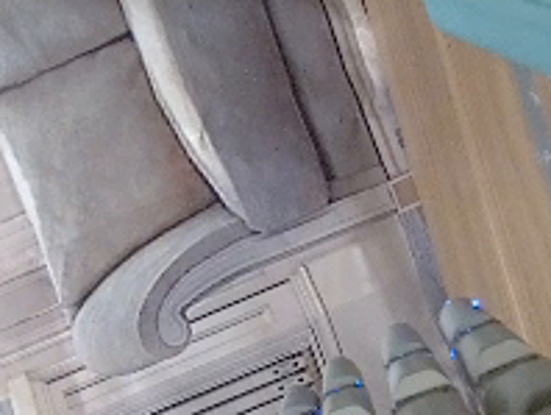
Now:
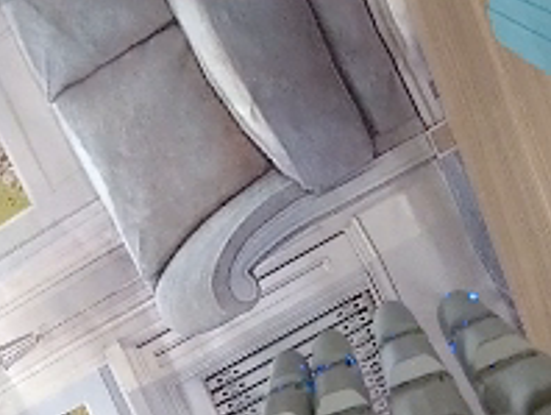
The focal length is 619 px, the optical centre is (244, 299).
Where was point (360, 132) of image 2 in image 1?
[316, 174]
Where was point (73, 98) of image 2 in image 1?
[9, 102]
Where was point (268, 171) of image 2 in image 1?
[212, 204]
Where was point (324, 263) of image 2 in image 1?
[264, 312]
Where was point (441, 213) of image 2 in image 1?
[397, 272]
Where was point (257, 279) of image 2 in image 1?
[188, 322]
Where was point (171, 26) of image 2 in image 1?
[124, 39]
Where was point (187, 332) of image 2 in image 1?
[103, 373]
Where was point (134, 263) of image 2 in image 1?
[55, 288]
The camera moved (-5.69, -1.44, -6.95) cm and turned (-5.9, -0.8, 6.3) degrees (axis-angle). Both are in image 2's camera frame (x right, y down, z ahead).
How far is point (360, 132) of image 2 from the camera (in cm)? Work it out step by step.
Match in image 1: (316, 174)
Lens distortion: small, but non-square pixels can throw off triangulation
Estimated depth ≈ 60.9 cm
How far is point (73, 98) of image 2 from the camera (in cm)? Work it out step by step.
Match in image 1: (9, 102)
Lens distortion: small, but non-square pixels can throw off triangulation
Estimated depth ≈ 62.8 cm
